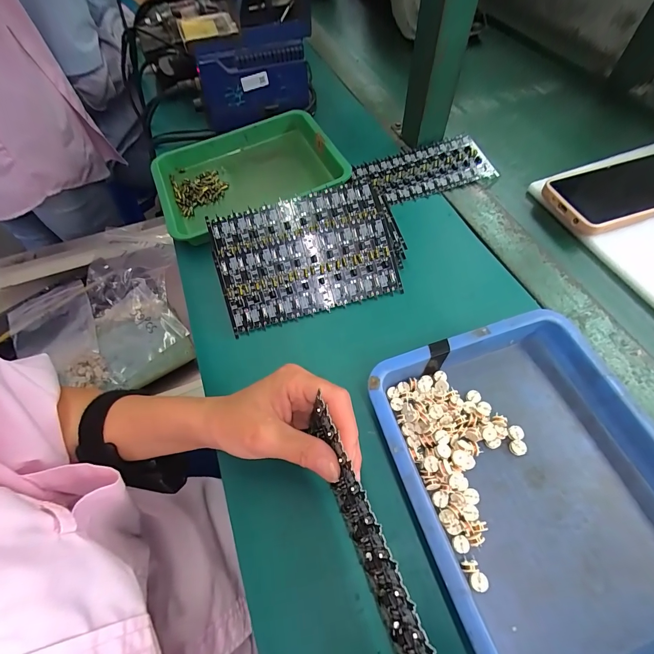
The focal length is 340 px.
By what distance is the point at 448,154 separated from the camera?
1.359 feet

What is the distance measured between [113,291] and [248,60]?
41.0 cm

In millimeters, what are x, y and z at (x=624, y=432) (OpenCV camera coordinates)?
(214, 76, 241)

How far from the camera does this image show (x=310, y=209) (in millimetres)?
327

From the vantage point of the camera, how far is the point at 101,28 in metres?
0.612

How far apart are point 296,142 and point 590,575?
51.7 cm

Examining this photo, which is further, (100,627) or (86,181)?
(86,181)

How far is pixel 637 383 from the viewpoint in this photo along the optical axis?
268mm

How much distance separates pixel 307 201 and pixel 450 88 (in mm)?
227

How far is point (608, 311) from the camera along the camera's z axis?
1.004 ft

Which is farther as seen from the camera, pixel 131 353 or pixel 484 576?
pixel 131 353

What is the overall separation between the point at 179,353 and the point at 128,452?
0.262m

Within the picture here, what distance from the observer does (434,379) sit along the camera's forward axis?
26.8 cm

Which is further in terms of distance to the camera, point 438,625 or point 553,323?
point 553,323

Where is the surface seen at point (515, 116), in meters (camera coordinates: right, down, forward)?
(0.283, -0.317, 0.506)

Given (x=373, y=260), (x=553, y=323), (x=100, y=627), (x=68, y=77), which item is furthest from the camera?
(x=68, y=77)

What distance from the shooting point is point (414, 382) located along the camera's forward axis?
10.42 inches

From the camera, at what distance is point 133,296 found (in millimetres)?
547

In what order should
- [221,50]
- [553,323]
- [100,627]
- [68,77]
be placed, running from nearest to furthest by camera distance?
1. [100,627]
2. [553,323]
3. [221,50]
4. [68,77]

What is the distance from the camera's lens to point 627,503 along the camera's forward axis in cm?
22.6

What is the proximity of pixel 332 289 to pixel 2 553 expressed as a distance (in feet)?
0.871

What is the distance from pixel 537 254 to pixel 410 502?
27.5 cm

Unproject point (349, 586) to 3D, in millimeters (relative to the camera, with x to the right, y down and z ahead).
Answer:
(14, 164, 213)
